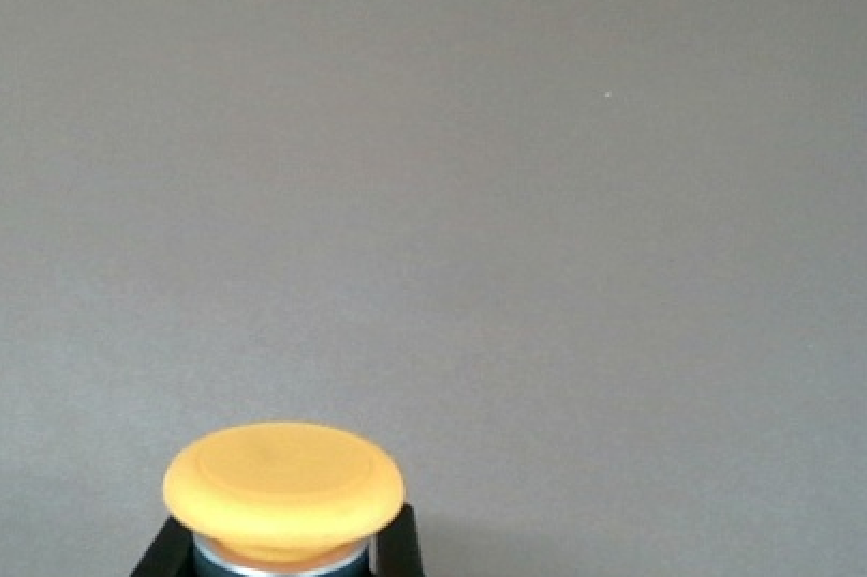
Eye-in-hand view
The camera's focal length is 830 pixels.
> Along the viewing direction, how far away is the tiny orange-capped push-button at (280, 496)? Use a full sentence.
The distance between the lens and the tiny orange-capped push-button at (280, 496) is 12.4 centimetres.
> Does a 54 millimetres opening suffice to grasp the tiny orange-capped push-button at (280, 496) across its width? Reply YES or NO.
YES.
